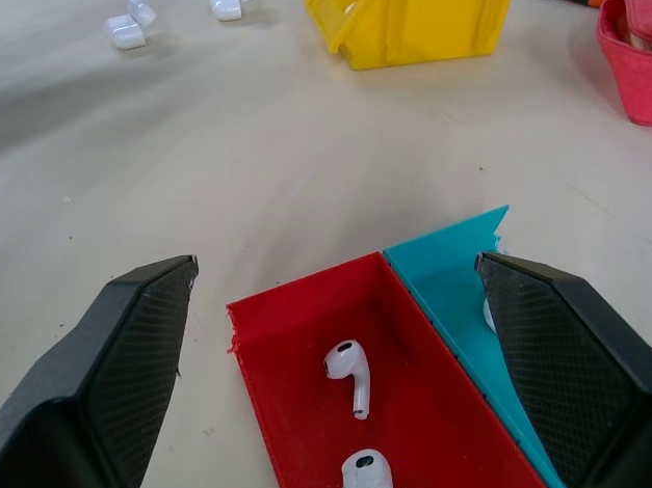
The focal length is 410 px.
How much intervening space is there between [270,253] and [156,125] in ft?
0.55

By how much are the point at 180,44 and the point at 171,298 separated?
408 mm

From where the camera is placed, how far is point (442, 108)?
332 mm

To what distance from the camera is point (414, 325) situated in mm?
171

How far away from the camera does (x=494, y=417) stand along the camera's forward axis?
0.13 m

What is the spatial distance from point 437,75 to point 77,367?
376 millimetres

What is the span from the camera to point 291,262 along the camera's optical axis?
0.747ft

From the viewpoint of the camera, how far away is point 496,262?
97mm

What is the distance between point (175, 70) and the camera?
0.38 m

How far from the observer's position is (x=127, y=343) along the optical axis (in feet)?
0.21

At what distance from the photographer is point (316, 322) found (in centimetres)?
19.4

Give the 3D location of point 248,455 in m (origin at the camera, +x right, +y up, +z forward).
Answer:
(-0.031, -0.083, 0.160)

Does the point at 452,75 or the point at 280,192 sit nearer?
the point at 280,192

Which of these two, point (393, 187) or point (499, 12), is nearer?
point (393, 187)

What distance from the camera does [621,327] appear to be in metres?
0.07

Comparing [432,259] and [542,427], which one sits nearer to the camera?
[542,427]

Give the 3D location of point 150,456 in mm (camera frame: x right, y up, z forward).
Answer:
(-31, -38, 72)

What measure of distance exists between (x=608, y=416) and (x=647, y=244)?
0.733ft

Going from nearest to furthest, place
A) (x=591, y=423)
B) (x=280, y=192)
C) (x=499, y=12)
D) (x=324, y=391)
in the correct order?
(x=591, y=423) < (x=324, y=391) < (x=280, y=192) < (x=499, y=12)

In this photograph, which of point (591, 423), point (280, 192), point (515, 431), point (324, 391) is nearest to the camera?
point (591, 423)

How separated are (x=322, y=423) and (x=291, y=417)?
0.043 feet

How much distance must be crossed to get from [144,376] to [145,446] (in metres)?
0.01

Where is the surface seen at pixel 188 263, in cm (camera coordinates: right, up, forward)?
(-3.3, -0.5, 9.9)
